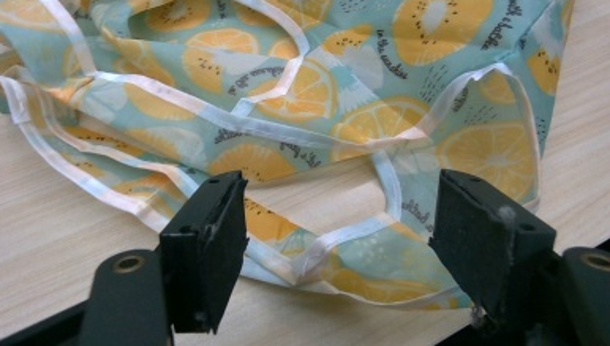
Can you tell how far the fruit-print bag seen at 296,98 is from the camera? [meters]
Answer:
About 0.177m.
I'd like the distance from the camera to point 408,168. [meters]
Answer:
About 0.162m.
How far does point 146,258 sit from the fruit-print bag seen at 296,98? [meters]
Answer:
About 0.126m.
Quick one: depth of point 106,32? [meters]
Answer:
About 0.195m.
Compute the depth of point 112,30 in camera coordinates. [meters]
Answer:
About 0.198m.
